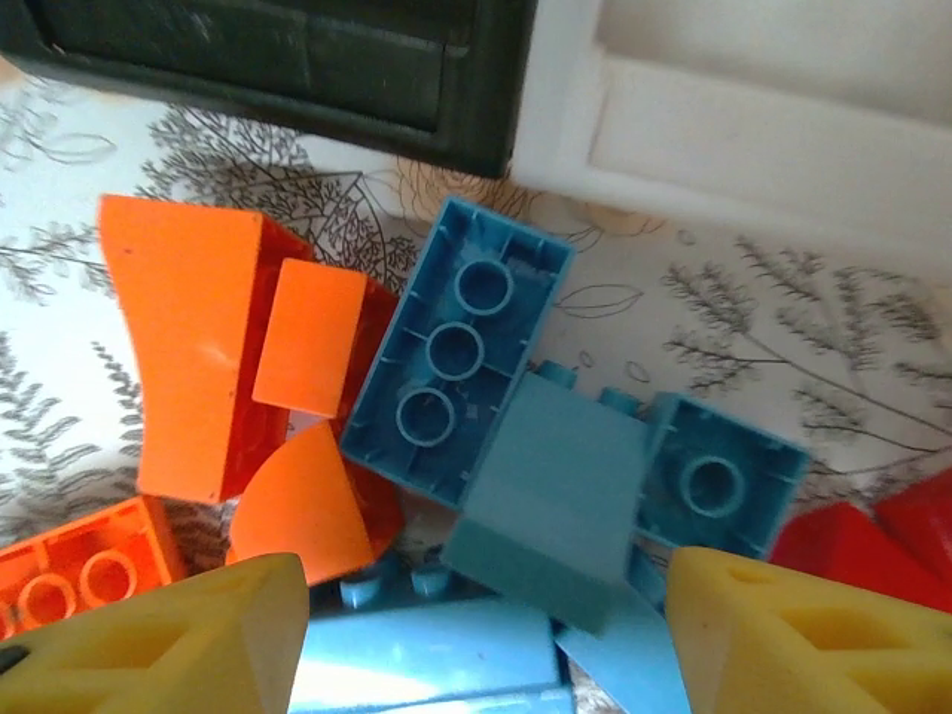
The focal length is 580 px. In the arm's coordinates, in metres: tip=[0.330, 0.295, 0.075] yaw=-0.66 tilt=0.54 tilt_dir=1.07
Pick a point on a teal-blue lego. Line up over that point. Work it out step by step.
Teal-blue lego: pixel (540, 534)
Going straight down, the gripper lands at: (491, 563)
Gap right in the image ≈ 0.009 m
Gap up in the image ≈ 0.005 m
Image right, in the arm's axes = (cos(yaw), sin(yaw)) = (cos(-0.66), sin(-0.66)) = (0.790, -0.613)
Image up, in the arm's axes = (-sin(yaw), cos(yaw)) = (0.613, 0.790)
Move = gap right * image right + gap up * image up = 0.009 * (0.790, -0.613) + 0.005 * (0.613, 0.790) = (0.010, -0.002) m
New position = tip + move = (0.330, 0.295) + (0.010, -0.002) = (0.340, 0.293) m
Length of the move = sqrt(0.010^2 + (-0.002)^2) = 0.010 m
Lined up before the move (within 0.02 m)? 0.010 < 0.02, so yes
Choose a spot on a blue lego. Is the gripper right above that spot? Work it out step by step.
Blue lego: pixel (451, 360)
Going straight down, the gripper lands at: (491, 563)
Gap right in the image ≈ -0.010 m
Gap up in the image ≈ 0.039 m
Image right, in the arm's axes = (cos(yaw), sin(yaw)) = (cos(-0.66), sin(-0.66)) = (0.790, -0.613)
Image up, in the arm's axes = (-sin(yaw), cos(yaw)) = (0.613, 0.790)
Move = gap right * image right + gap up * image up = -0.010 * (0.790, -0.613) + 0.039 * (0.613, 0.790) = (0.016, 0.037) m
New position = tip + move = (0.330, 0.295) + (0.016, 0.037) = (0.346, 0.332) m
Length of the move = sqrt(0.016^2 + 0.037^2) = 0.040 m
Lined up (within 0.02 m)? 0.040 >= 0.02, so no
